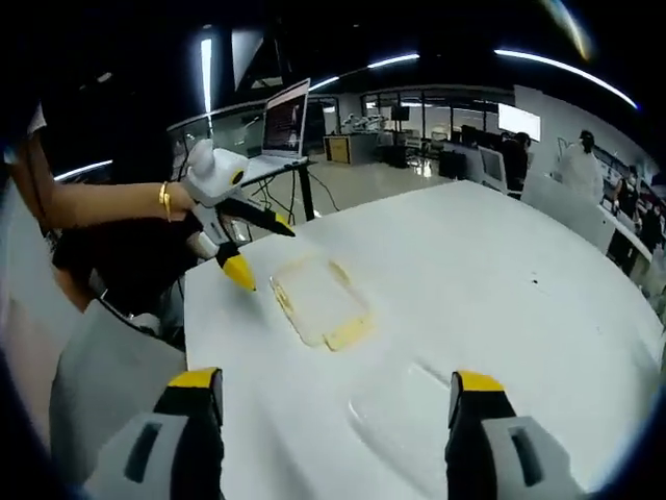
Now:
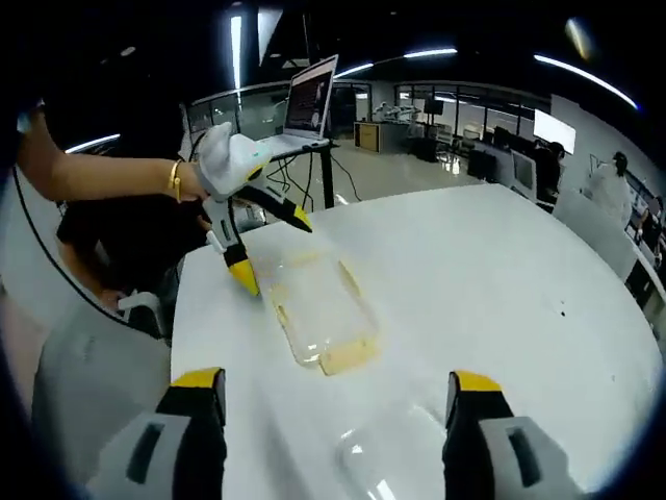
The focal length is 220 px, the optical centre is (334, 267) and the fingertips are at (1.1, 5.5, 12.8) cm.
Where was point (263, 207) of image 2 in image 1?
[247, 221]
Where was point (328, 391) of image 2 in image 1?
[335, 362]
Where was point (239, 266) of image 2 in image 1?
[233, 260]
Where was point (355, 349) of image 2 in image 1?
[354, 327]
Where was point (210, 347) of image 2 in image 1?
[223, 345]
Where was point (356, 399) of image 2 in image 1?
[360, 365]
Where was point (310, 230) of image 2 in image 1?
[294, 234]
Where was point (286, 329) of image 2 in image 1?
[292, 319]
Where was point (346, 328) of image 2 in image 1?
[343, 312]
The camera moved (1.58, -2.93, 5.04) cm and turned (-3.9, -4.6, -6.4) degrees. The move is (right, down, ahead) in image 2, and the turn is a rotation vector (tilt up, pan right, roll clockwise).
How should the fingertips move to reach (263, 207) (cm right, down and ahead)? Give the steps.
Match in image 1: (247, 221)
Lens distortion: small
Corrected for the turn = (247, 221) rotated by (3.9, 4.6, 6.4) degrees = (272, 198)
Disparity in x = 272 − 263 = 9 px, too small to triangulate
Estimated depth ≈ 29.7 cm
Right of the camera ≈ -10.2 cm
Down from the camera ≈ -8.6 cm
Offset = (right, down, depth) − fingertips = (-10.2, -8.6, 29.7) − (1.1, 5.5, 12.8) = (-11.3, -14.1, 16.9) cm
Between the fingers? no
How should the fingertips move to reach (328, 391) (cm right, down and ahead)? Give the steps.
Match in image 1: (335, 362)
Lens distortion: too large to triangulate
Estimated depth ≈ 19.7 cm
Right of the camera ≈ -0.6 cm
Down from the camera ≈ 12.5 cm
Offset = (right, down, depth) − fingertips = (-0.6, 12.5, 19.7) − (1.1, 5.5, 12.8) = (-1.7, 7.0, 6.9) cm
Between the fingers? no
